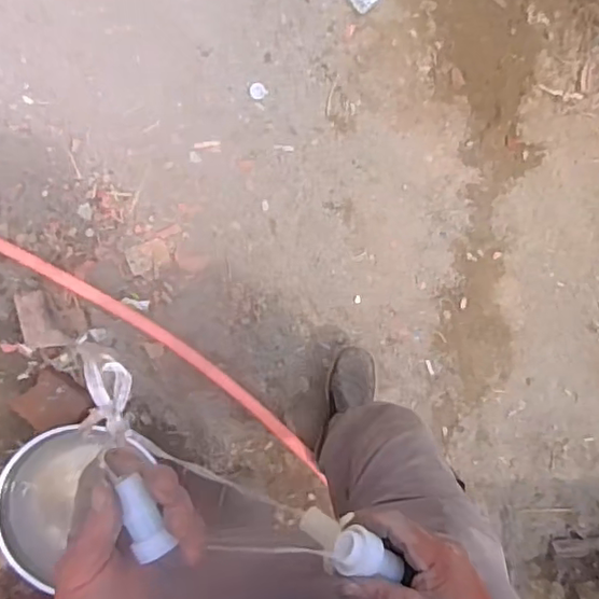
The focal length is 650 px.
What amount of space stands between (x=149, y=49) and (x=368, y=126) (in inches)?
18.40

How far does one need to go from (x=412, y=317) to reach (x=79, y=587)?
1.068 meters

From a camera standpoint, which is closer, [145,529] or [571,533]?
[145,529]

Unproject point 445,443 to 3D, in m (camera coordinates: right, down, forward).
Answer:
(0.316, 0.318, 1.385)

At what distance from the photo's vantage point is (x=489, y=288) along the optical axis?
4.634 ft

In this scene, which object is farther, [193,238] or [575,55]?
[575,55]

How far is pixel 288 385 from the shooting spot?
1.337 meters

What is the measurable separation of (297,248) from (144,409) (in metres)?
0.455

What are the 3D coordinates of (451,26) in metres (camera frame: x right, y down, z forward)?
(0.326, -0.577, 1.437)

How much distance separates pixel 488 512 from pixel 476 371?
1.041 feet

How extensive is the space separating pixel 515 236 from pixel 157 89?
80.7 centimetres

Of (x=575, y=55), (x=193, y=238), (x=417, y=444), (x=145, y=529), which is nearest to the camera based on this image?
(x=145, y=529)

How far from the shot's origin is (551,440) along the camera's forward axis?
4.686ft

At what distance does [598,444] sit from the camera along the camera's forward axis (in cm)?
145.1

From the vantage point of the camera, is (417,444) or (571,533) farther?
(571,533)

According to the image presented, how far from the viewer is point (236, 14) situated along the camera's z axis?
1.340 meters

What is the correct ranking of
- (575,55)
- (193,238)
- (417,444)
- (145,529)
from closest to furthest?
(145,529), (417,444), (193,238), (575,55)

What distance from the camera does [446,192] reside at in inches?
55.03

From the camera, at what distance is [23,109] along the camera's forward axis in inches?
50.73

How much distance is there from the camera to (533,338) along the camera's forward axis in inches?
56.08

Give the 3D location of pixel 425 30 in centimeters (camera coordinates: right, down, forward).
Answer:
(26.5, -56.1, 142.0)

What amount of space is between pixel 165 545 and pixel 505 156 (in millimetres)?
1232

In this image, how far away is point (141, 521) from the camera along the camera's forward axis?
41.0 centimetres
